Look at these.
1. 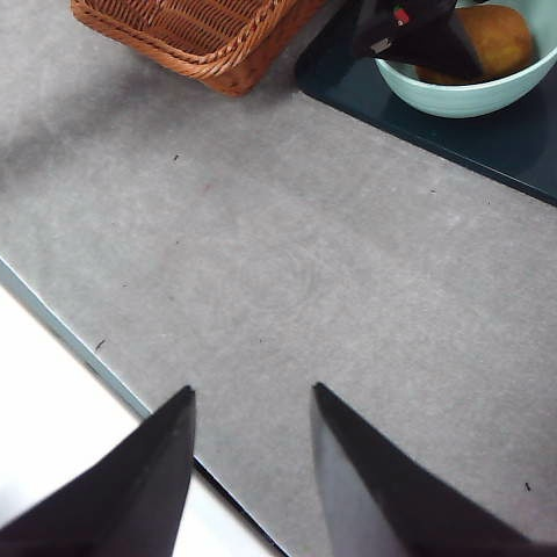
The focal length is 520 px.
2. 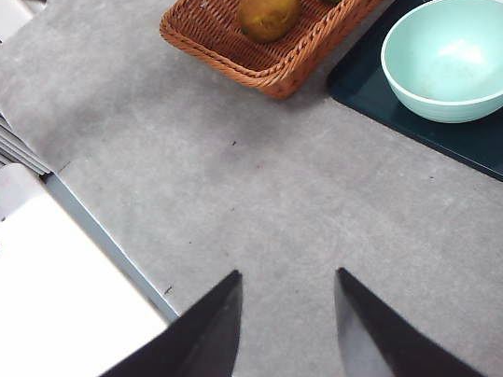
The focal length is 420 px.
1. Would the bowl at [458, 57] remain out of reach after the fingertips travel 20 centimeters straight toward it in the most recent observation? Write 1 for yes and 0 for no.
1
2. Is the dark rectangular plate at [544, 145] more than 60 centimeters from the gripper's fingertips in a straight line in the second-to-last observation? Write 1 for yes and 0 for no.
0
